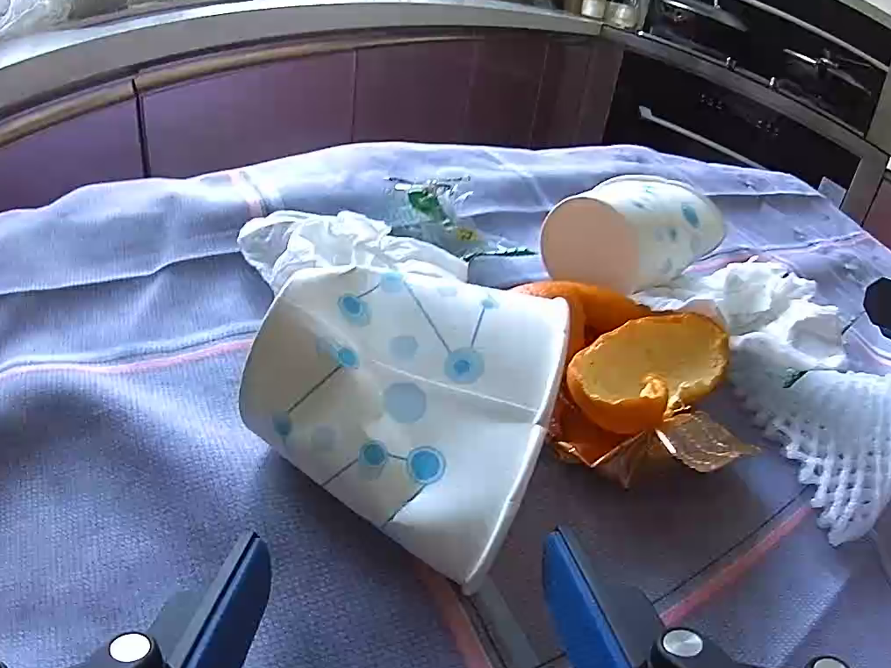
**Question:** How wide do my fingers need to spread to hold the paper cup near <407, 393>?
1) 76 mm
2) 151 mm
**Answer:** 1

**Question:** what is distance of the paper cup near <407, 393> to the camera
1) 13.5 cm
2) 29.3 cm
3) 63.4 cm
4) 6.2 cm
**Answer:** 1

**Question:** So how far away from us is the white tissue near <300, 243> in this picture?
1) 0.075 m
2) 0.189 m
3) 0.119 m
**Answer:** 2

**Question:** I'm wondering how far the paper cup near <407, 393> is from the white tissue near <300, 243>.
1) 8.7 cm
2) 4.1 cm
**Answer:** 1

